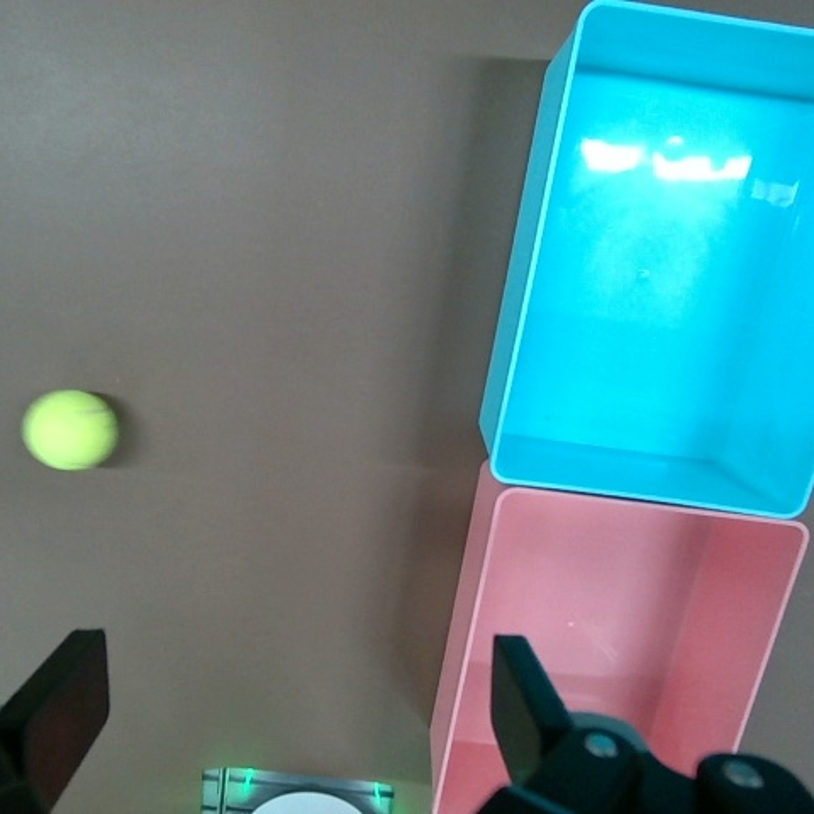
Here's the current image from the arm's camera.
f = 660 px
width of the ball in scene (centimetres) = 8
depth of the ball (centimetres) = 53
